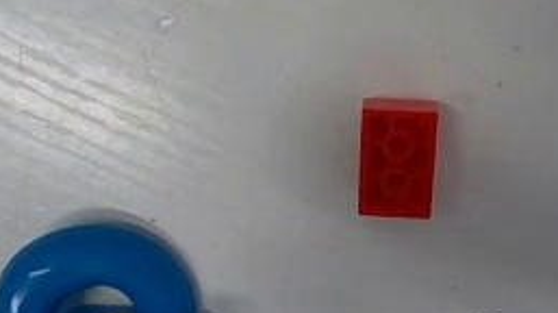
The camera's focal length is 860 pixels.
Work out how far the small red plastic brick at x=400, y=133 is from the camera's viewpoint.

17.9 centimeters

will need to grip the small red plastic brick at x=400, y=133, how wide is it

1.6 centimeters

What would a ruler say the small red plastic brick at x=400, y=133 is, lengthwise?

2.5 centimeters

